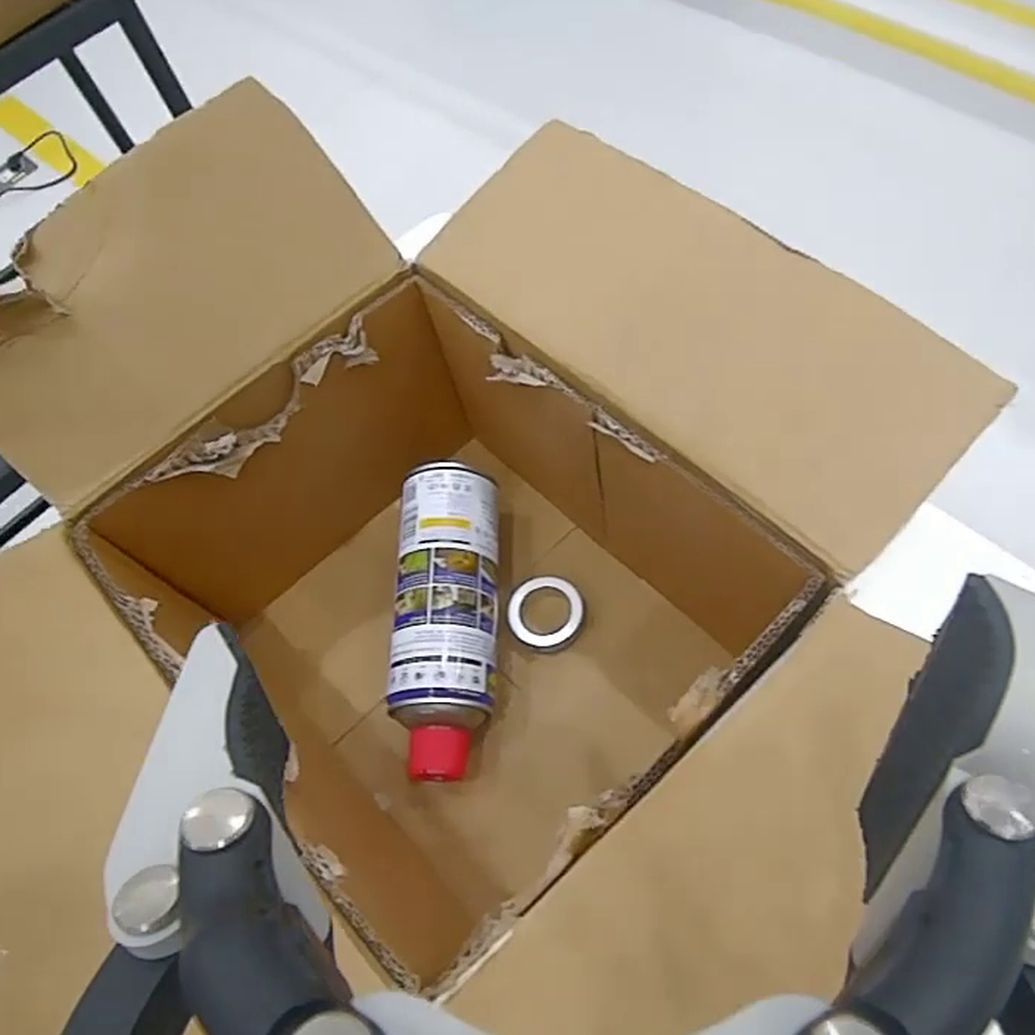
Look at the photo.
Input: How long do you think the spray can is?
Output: Approximately 190mm
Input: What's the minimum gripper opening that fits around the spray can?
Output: Approximately 62mm
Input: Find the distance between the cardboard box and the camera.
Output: Approximately 384mm
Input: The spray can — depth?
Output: Approximately 420mm
